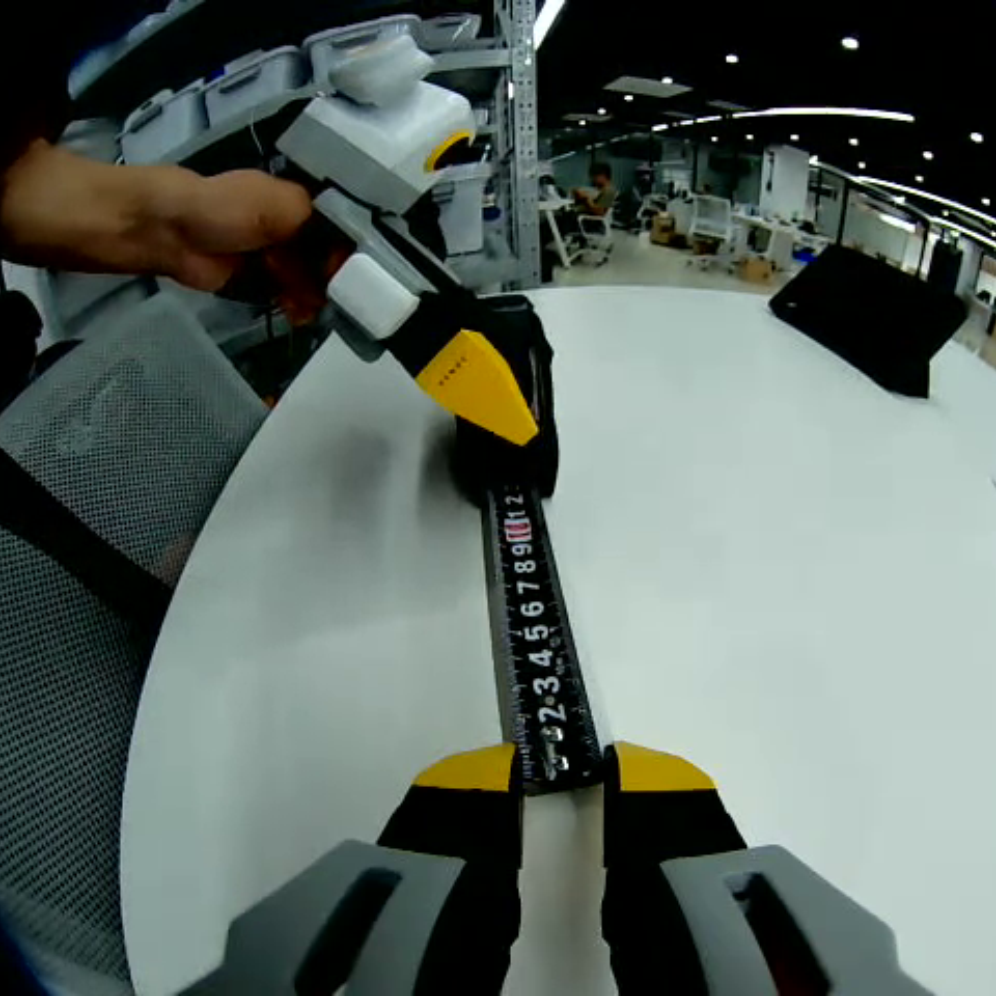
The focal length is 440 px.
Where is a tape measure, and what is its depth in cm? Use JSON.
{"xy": [540, 675], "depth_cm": 12.4}
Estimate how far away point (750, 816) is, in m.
0.106
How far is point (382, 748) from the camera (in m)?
0.123
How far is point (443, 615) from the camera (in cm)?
16.2
